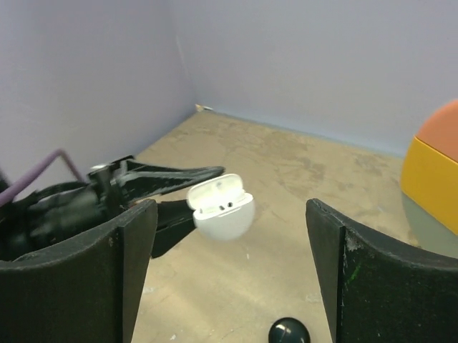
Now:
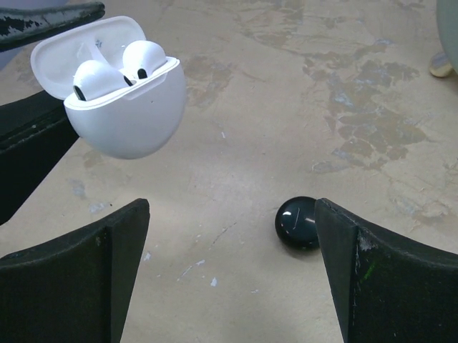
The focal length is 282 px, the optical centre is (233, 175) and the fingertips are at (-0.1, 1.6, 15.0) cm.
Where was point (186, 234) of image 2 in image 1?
[204, 326]
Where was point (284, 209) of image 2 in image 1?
[278, 324]
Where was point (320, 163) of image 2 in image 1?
[313, 295]
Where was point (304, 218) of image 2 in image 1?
[289, 334]
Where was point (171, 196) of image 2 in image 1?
[200, 294]
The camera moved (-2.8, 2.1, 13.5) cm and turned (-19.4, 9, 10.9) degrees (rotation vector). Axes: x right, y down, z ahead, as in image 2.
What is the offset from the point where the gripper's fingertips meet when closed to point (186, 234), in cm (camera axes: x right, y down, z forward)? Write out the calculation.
Match in image 1: (204, 326)
Lens distortion: small
Corrected for the turn = (204, 326) rotated by (19.4, -9, -10.9) degrees = (182, 227)
Shift in y = 227 - 234 = -7 px, too small to triangulate
Estimated depth ≈ 27.5 cm
Right of the camera = (x - centre x) · depth / focal length = (186 - 233) · 27.5 / 282 = -4.6 cm
Down from the camera = (y - centre y) · depth / focal length = (234 - 175) · 27.5 / 282 = 5.8 cm
Offset = (right, down, depth) - fingertips = (-4.6, 5.8, 27.5) - (-0.1, 1.6, 15.0) = (-4.5, 4.2, 12.5) cm
Between the fingers? no
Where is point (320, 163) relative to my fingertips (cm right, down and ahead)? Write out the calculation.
Match in image 1: (313, 295)
Lens distortion: small
Corrected for the turn = (313, 295) rotated by (19.4, -9, -10.9) degrees = (273, 180)
Shift in x = 273 - 320 = -47 px
Pixels from centre = 273 - 233 = 40 px
Depth = (focal length · move right - pixels from centre · move ahead) / shift = (282 · (-2.8) - 40 · 13.5) / (-47) = (-789.6 - 540) / (-47) = -1329.6 / (-47) = 28.3 cm
Right of the camera = (x - centre x) · depth / focal length = (320 - 233) · 28.3 / 282 = 8.7 cm
Down from the camera = (y - centre y) · depth / focal length = (163 - 175) · 28.3 / 282 = -1.2 cm
Offset = (right, down, depth) - fingertips = (8.7, -1.2, 28.3) - (-0.1, 1.6, 15.0) = (8.8, -2.8, 13.3) cm
Between the fingers? no
